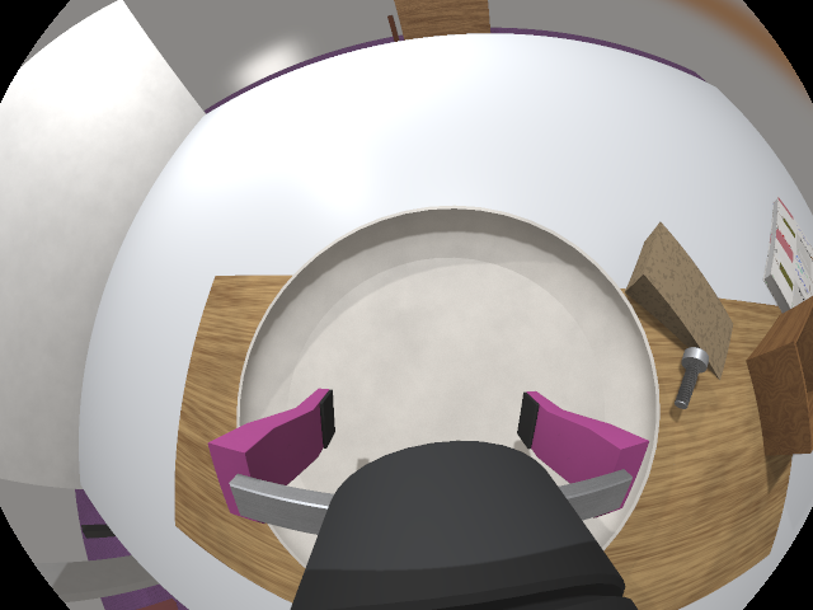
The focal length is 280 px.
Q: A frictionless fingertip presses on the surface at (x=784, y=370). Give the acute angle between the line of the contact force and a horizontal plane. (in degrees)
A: 0°
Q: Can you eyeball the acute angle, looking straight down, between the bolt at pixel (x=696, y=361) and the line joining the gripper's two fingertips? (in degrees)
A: 53°
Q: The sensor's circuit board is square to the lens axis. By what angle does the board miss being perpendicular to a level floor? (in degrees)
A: 65°
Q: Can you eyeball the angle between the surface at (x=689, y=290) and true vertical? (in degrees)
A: 76°
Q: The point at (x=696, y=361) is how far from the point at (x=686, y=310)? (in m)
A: 0.038 metres
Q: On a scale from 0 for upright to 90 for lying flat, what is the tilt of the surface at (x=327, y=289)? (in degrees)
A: 64°
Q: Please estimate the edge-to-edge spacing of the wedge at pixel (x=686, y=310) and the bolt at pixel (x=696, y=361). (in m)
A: 0.007 metres
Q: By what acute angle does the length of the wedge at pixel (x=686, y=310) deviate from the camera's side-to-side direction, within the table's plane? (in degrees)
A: 42°
